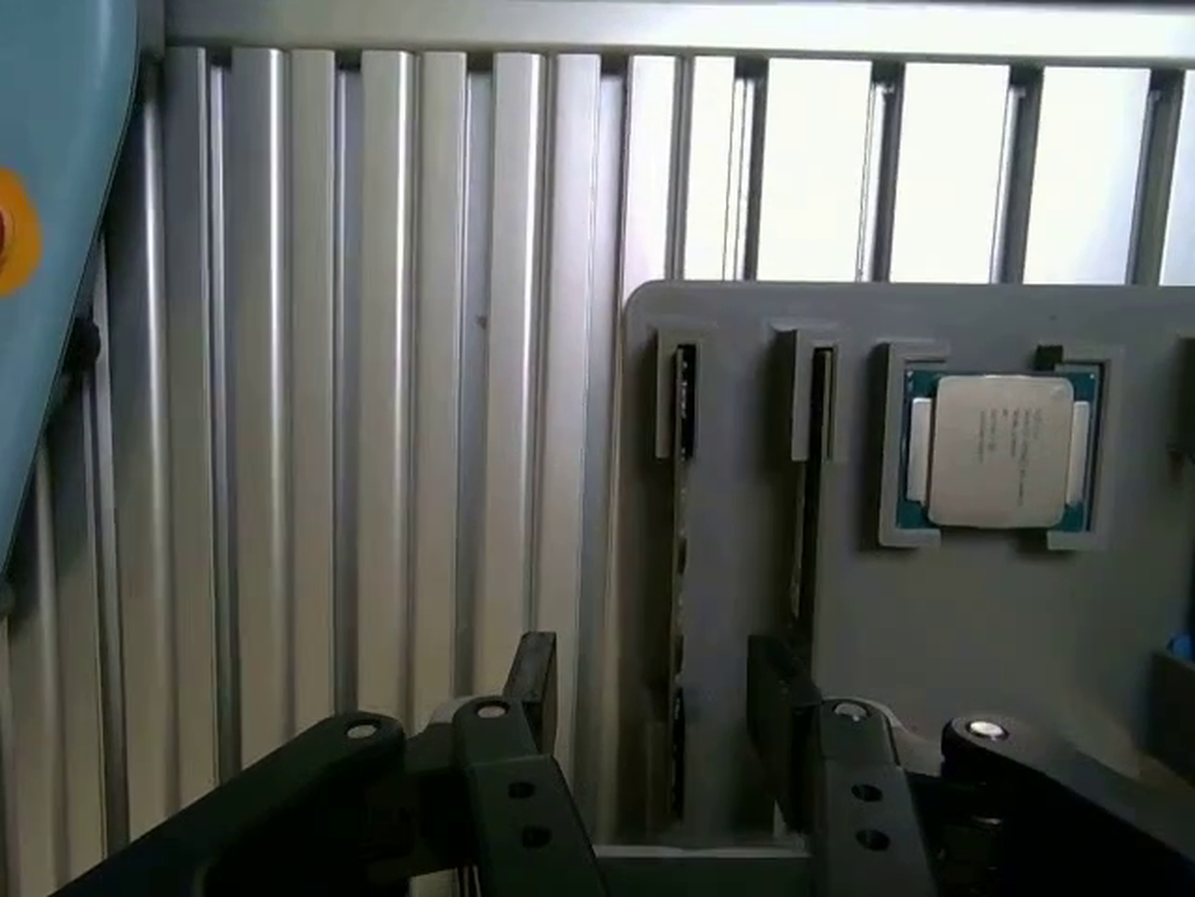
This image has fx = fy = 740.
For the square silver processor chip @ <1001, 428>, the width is 3.7 cm.
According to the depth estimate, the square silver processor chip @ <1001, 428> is 20.0 cm from the camera.
